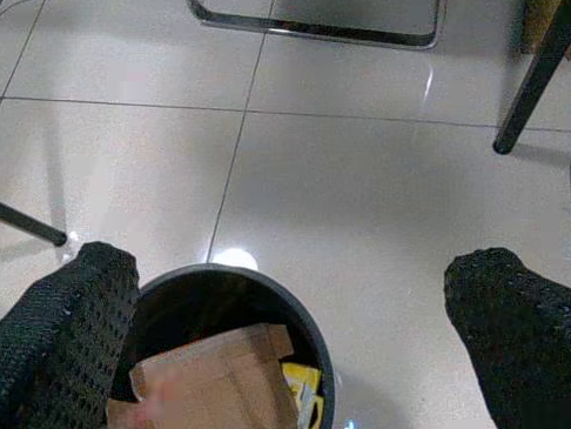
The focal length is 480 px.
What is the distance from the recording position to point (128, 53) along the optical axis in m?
0.955

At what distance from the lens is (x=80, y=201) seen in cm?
84.7

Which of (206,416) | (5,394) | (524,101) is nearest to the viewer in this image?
(5,394)

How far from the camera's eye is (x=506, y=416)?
84mm

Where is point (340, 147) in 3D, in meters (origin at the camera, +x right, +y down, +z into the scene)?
(0.091, -0.112, 0.808)

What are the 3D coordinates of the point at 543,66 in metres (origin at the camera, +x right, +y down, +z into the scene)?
(0.312, -0.179, 0.595)

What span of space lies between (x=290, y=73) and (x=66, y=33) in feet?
1.703

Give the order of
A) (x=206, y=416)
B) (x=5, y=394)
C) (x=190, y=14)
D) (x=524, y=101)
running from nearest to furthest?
1. (x=5, y=394)
2. (x=206, y=416)
3. (x=524, y=101)
4. (x=190, y=14)

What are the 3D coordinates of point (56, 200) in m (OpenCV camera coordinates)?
(-0.425, -0.026, 0.856)

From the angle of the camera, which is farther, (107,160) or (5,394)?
(107,160)

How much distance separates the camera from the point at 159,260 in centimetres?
78.1

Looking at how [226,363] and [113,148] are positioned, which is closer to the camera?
[226,363]

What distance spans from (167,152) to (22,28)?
0.516m

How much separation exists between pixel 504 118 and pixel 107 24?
80.0 cm

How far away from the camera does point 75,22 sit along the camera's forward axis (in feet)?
3.322

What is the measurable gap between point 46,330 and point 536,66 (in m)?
0.666

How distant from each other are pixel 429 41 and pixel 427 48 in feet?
0.039

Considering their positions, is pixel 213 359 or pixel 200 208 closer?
pixel 213 359

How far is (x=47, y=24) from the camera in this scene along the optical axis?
1028 mm

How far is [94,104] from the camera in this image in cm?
92.3

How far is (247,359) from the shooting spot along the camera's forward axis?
1.833ft

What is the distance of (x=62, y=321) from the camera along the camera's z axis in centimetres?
6.6

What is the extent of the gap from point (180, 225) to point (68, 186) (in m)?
0.244
